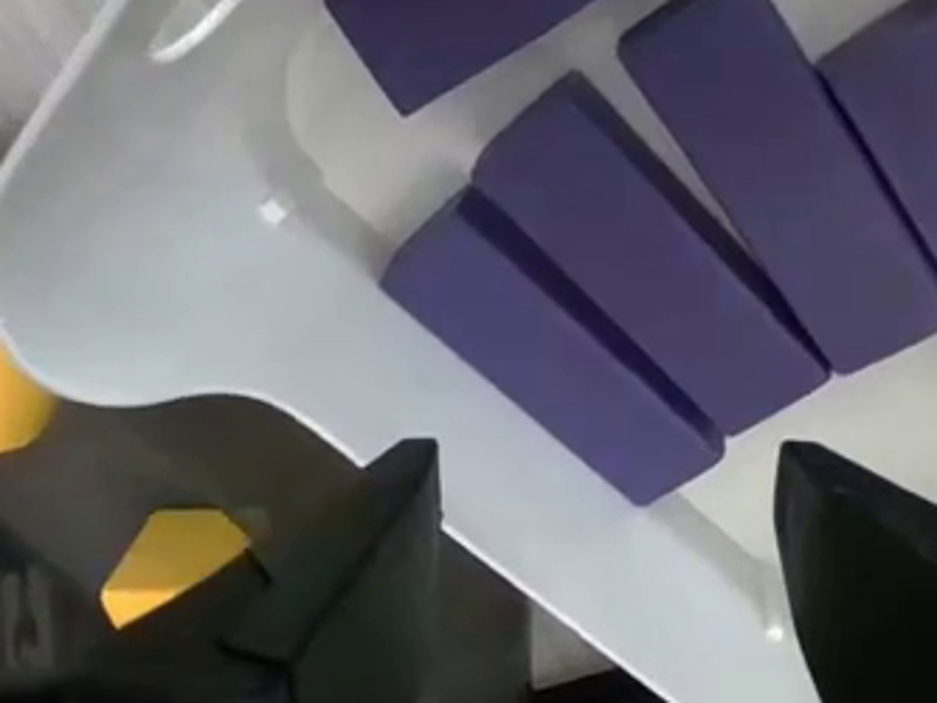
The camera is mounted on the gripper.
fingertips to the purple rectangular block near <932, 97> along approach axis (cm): 5.8
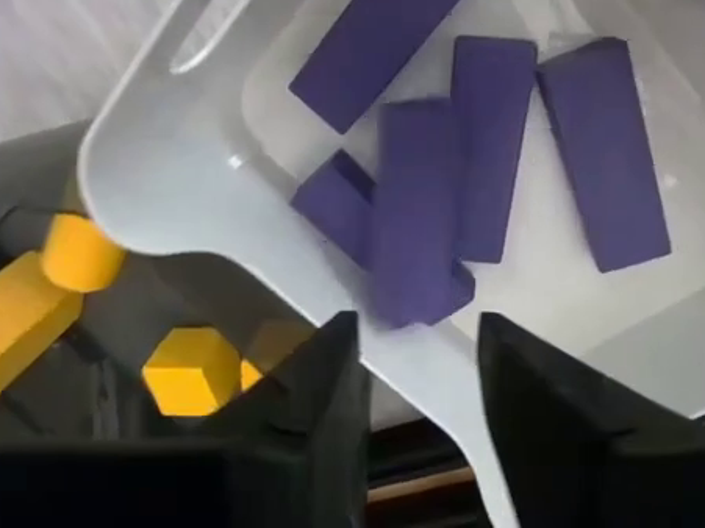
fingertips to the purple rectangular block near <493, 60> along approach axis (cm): 7.1
